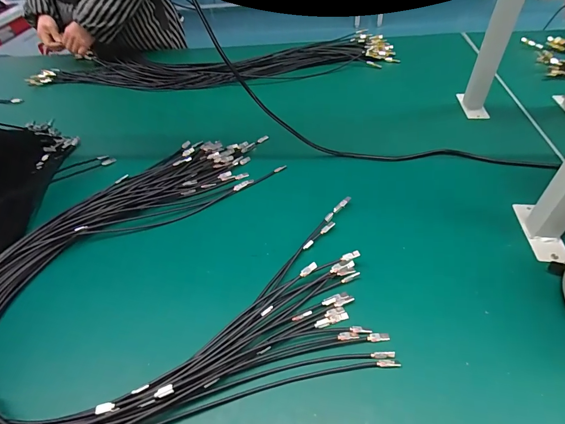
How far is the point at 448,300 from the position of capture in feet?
1.253

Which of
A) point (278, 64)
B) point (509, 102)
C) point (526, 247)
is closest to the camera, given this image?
point (526, 247)

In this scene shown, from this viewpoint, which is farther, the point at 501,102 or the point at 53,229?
the point at 501,102

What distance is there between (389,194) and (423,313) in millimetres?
217

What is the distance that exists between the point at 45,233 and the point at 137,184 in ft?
0.473

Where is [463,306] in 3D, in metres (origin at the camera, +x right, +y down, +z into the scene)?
(0.203, 0.107, 0.374)

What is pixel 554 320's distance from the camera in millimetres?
354

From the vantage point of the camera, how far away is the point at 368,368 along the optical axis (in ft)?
1.097

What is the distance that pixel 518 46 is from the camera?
0.795 m

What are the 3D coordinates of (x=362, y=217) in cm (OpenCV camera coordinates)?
(11.4, 0.8, 47.3)

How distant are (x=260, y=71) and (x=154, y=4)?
46.2 cm

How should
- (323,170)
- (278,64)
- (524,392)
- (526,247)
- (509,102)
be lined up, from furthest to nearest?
(278,64) > (509,102) > (323,170) > (526,247) > (524,392)

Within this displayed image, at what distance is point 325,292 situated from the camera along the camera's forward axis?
39.5cm

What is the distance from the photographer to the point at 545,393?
31.0 cm

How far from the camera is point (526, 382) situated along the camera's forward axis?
1.042 ft

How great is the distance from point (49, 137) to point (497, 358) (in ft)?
2.633

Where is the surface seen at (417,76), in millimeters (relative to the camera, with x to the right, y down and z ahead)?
(309, -310, 763)

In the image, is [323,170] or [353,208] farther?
[323,170]

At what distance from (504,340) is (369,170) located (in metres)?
0.320

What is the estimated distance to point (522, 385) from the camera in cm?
31.6

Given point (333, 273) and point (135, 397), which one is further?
point (333, 273)

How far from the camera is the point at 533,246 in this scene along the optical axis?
0.424 m

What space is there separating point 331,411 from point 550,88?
0.776 metres
